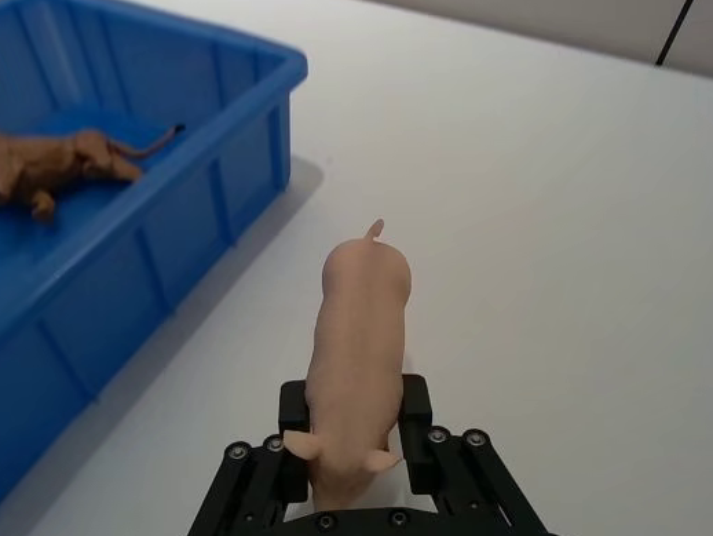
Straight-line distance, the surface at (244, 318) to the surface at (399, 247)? ~3.4 inches.
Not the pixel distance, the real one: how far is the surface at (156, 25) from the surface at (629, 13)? ~13.7 inches.
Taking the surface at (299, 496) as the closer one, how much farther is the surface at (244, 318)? ~3.4 inches.
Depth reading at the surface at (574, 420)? ~8.4 inches.
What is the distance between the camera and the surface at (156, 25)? ~10.7 inches.
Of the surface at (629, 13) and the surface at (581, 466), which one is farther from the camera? The surface at (629, 13).
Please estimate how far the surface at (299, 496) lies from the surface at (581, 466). ~4.4 inches.
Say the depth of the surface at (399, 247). ~10.7 inches.
